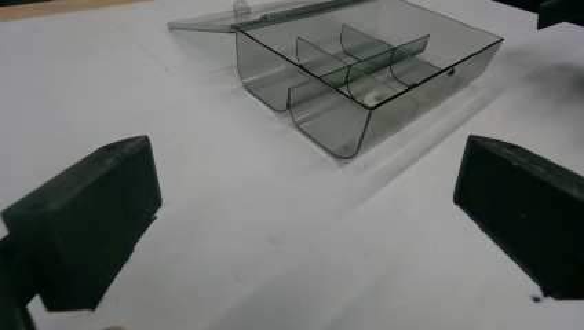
> i need the depth for the spot at <503, 310>
[cm] Return JSON.
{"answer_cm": 13.2}
> i need the depth for the spot at <194, 121>
[cm] Return JSON.
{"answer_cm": 20.0}
> i need the depth for the spot at <245, 84>
[cm] Return JSON.
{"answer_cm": 23.0}
> i need the depth for the spot at <353, 208>
[cm] Return JSON.
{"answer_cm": 16.3}
> i need the depth for the spot at <419, 107>
[cm] Return JSON.
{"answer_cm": 20.4}
